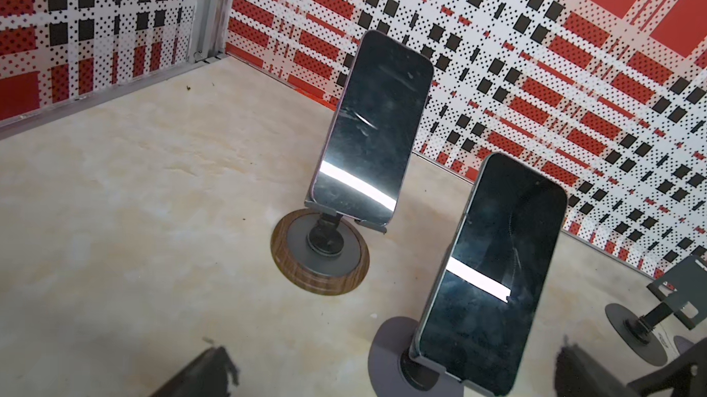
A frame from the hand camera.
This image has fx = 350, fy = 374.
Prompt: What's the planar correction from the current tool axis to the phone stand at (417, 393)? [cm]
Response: right by 2.2 centimetres, down by 17.1 centimetres

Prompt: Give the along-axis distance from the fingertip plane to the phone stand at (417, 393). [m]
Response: 0.102 metres

